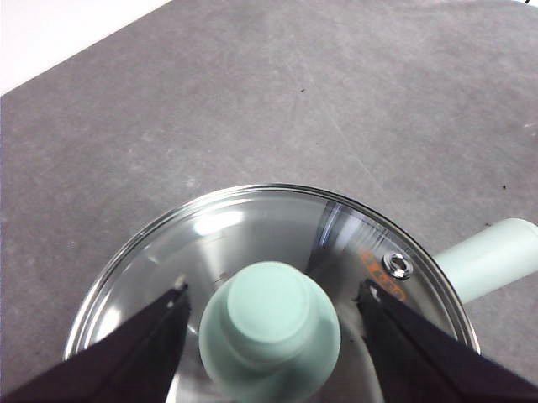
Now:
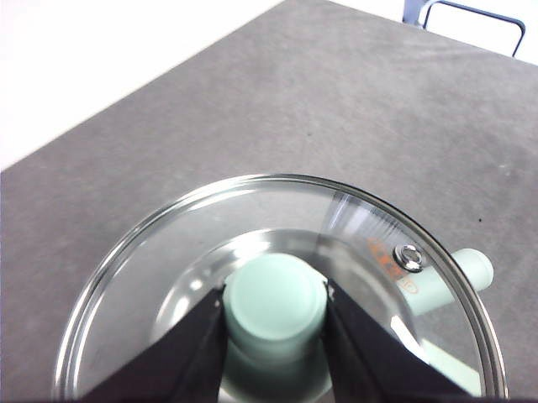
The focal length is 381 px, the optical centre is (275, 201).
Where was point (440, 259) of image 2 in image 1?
moved
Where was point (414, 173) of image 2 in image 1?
[425, 134]
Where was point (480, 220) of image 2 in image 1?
[504, 187]
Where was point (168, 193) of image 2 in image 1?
[134, 158]
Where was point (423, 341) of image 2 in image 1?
hidden
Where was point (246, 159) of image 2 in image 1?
[228, 119]
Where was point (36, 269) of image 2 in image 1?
out of view
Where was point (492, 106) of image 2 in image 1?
[512, 58]
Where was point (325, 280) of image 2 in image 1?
moved
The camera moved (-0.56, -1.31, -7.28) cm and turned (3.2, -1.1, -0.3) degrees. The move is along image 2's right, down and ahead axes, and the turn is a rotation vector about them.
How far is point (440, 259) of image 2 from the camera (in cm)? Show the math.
In image 1: it moved, so can't triangulate
Depth by eye ~ 16.6 cm
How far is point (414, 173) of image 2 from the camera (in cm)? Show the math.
In image 1: (425, 134)
Lens distortion: small
With the camera's turn undone = (425, 134) rotated by (-3.2, 1.1, 0.3) degrees = (433, 156)
Disparity in x = 433 - 414 = 19 px
Pixels from centre = 433 - 275 = 158 px
Depth = (focal length * move right - pixels from centre * move ahead) / disparity = (381 * (-0.56) - 158 * (-7.28)) / 19 = (-213.36 - (-1150.24)) / 19 = 936.88 / 19 = 49.3 cm
